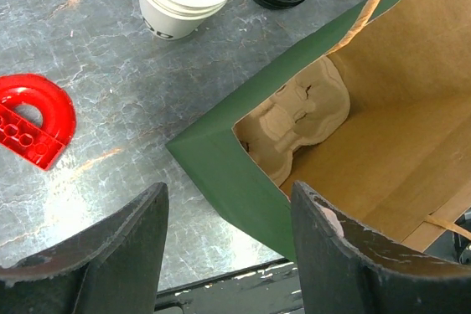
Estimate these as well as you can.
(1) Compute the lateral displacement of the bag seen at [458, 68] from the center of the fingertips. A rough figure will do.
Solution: right: 7 inches
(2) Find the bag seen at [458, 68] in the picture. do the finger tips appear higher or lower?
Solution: lower
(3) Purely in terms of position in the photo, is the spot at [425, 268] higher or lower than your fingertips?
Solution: lower
